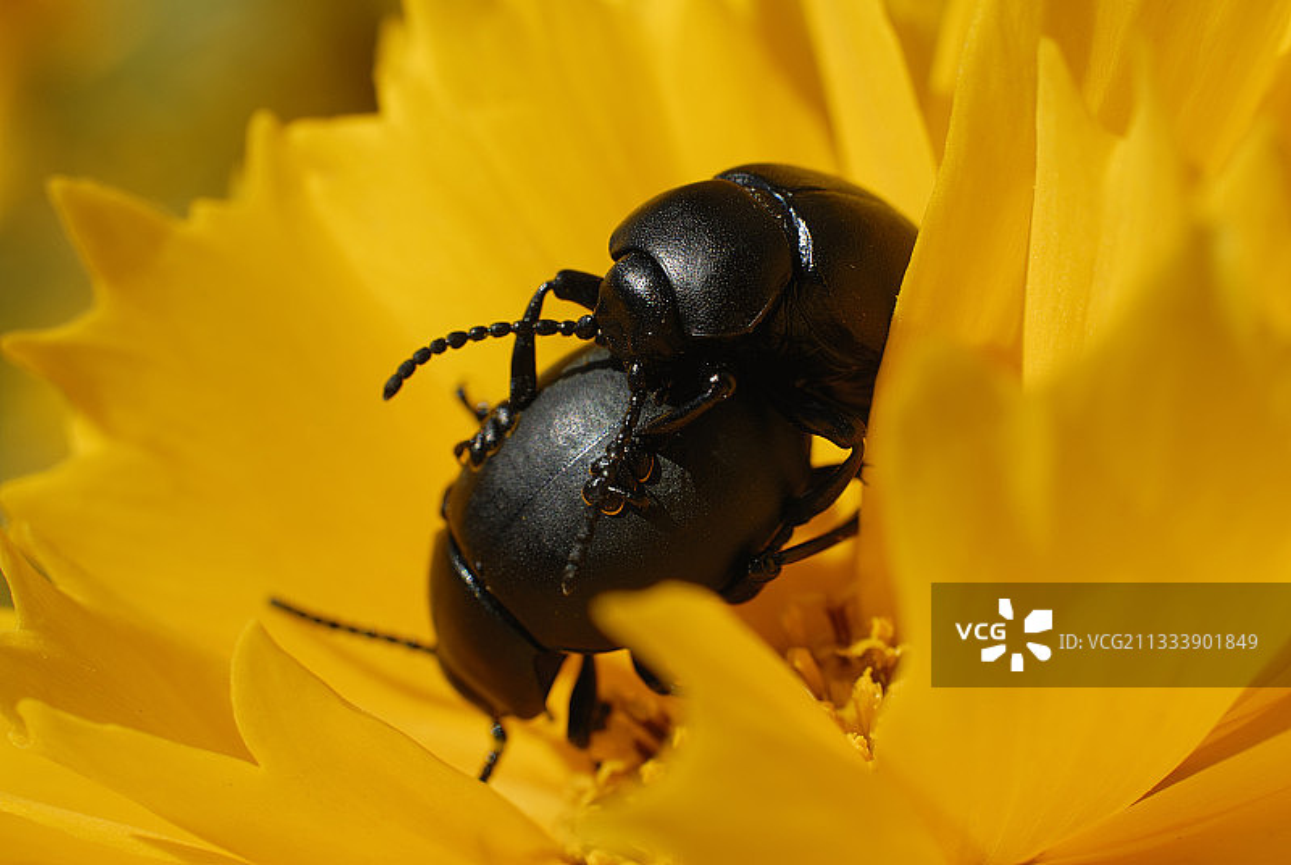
Operator: How much jaw opening does the mating beetle pair require?
Robot: Side to side, the width of the mating beetle pair is about 0.009 m.
